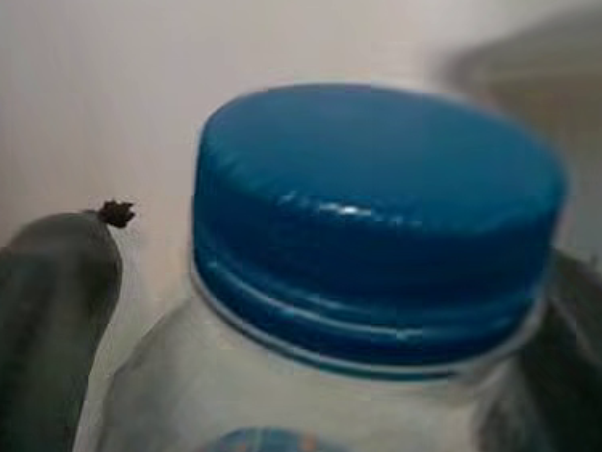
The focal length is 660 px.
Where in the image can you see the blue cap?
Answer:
(374, 218)
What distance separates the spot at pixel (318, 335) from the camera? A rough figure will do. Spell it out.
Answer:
Six centimetres
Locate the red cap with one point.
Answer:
Red cap not found
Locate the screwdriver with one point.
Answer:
Not in this picture
